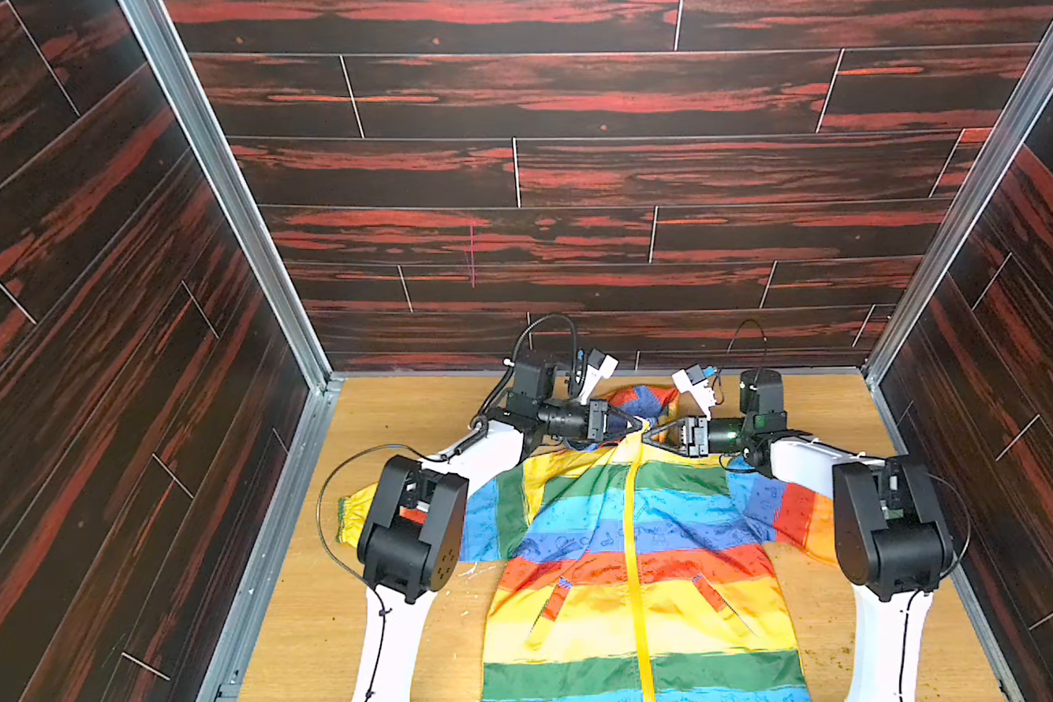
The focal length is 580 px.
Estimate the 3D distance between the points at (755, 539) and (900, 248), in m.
0.581
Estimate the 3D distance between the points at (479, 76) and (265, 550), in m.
0.843
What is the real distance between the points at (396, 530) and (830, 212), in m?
0.872
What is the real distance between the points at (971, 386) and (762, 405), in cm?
39.9
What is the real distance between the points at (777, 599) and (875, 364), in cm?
60.3
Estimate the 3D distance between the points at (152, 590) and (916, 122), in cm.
126.0
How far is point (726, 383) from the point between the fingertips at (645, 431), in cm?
14.5
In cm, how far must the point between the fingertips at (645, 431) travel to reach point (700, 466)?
16.4
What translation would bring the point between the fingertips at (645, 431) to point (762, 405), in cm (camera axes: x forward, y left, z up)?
-7.2, -16.1, 3.7
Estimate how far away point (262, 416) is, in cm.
104.6
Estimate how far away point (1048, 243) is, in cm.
80.5
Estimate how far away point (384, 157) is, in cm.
89.3
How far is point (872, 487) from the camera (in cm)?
59.7
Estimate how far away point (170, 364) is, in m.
0.807
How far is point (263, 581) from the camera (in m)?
0.962
